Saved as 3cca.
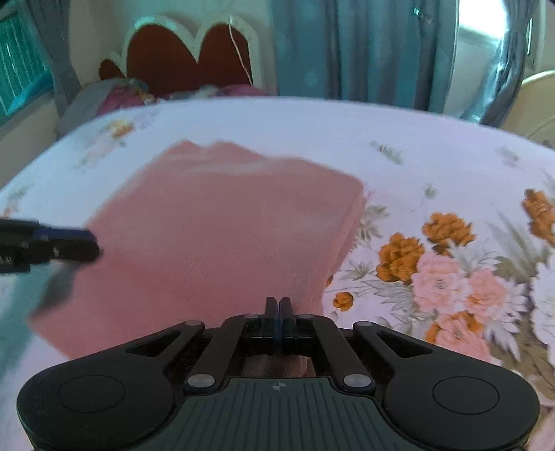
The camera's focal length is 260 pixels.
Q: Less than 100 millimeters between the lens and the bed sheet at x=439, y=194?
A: No.
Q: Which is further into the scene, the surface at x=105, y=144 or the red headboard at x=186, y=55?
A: red headboard at x=186, y=55
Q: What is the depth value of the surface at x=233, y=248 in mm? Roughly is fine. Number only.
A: 183
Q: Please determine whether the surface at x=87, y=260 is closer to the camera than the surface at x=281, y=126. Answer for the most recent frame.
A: Yes.
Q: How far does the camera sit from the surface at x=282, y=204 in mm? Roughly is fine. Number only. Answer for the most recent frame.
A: 206
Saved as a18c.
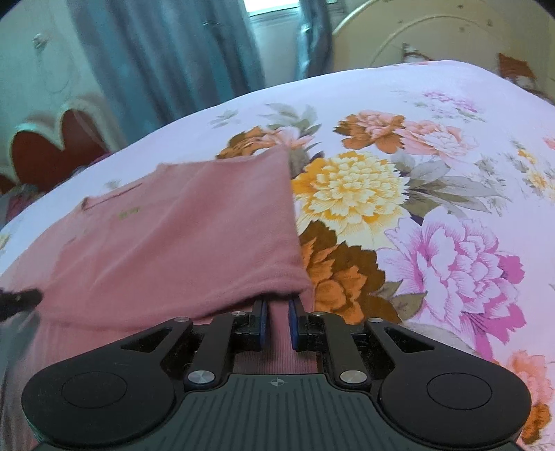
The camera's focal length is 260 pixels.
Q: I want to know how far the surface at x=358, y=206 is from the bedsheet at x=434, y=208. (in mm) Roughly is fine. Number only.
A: 70
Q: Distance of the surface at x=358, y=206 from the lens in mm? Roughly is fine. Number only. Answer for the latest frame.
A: 220
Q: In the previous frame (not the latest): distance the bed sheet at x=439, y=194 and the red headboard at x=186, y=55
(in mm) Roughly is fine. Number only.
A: 1509
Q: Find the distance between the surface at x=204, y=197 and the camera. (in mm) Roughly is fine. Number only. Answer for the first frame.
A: 216
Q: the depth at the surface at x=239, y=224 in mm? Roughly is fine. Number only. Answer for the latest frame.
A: 232
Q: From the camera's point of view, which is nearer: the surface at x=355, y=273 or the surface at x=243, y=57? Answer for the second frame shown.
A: surface at x=355, y=273
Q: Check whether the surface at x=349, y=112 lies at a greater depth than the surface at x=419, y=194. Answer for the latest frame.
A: Yes.
